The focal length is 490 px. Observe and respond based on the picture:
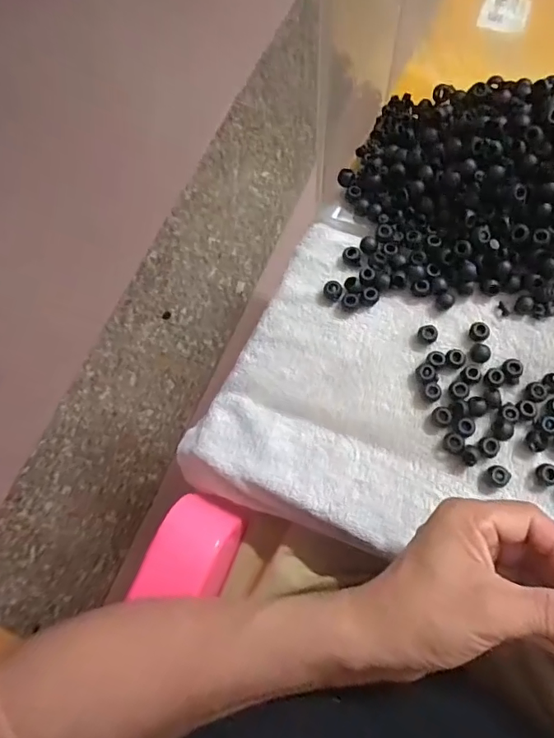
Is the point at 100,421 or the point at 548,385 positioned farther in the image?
the point at 100,421

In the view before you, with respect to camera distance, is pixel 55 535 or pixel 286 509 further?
pixel 55 535

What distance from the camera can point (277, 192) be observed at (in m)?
1.051

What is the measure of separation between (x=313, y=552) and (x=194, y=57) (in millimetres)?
1144

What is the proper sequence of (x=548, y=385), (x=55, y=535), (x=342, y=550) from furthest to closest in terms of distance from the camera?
(x=55, y=535)
(x=342, y=550)
(x=548, y=385)

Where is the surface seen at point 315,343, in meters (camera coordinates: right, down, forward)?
(0.033, -0.022, 0.398)

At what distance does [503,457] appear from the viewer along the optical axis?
1.146 ft

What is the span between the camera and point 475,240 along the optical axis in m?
0.372

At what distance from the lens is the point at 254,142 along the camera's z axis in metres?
1.103

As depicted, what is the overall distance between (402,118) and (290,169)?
68.2 centimetres

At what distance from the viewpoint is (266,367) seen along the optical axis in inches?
15.66

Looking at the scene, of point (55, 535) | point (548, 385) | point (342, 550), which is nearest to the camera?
point (548, 385)

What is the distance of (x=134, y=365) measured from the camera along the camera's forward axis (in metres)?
0.974

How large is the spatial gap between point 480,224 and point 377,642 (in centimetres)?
30.0

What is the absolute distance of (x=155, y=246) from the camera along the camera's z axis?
3.462ft

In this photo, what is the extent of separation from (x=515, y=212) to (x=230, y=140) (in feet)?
2.987

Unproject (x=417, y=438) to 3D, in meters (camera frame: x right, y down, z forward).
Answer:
(0.107, 0.052, 0.362)

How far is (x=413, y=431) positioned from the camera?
0.364 m

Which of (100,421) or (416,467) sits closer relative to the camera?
(416,467)

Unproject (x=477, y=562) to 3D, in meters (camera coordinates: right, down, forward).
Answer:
(0.106, 0.102, 0.255)

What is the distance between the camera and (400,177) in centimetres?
39.6

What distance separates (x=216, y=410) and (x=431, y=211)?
9.40 inches

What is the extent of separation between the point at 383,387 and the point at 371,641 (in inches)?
7.08
